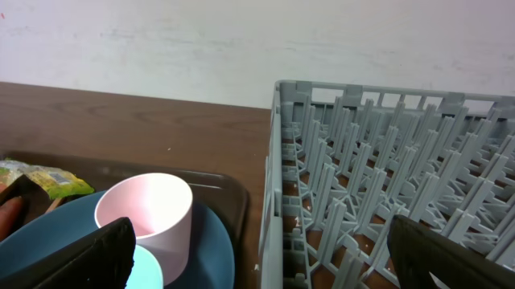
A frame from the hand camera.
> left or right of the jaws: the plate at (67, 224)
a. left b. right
a. left
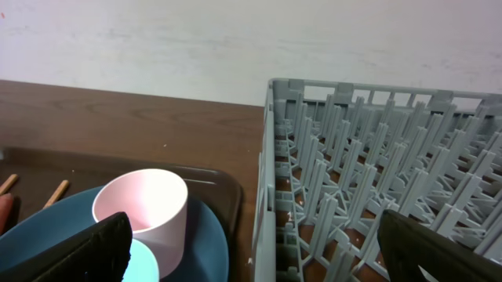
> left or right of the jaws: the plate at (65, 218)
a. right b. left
b. left
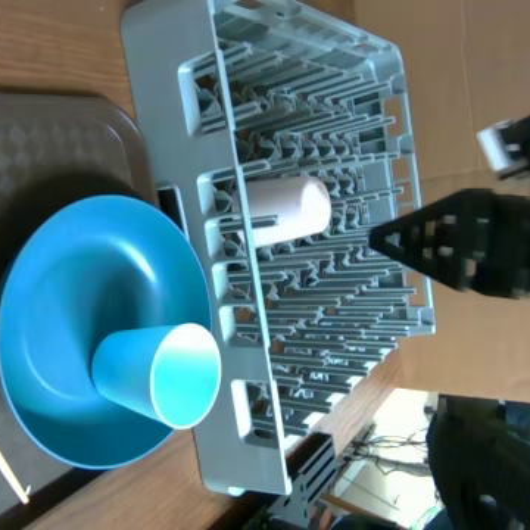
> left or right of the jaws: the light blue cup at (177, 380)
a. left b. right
a. left
